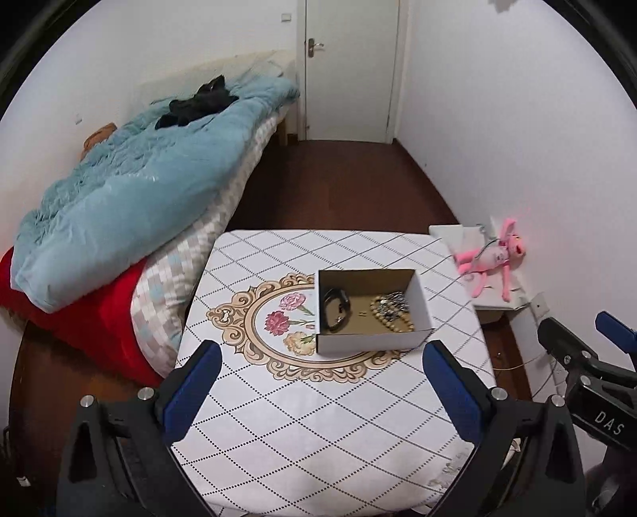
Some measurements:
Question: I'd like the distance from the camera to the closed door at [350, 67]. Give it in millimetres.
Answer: Roughly 1552 millimetres

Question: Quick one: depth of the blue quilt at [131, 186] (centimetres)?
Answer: Roughly 40 centimetres

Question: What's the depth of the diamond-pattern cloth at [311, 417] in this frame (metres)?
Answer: Roughly 0.31 metres

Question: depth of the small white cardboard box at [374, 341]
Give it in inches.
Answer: Roughly 14 inches

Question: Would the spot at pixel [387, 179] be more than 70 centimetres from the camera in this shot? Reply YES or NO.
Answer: YES

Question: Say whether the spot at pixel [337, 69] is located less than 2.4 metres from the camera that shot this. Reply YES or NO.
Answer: YES

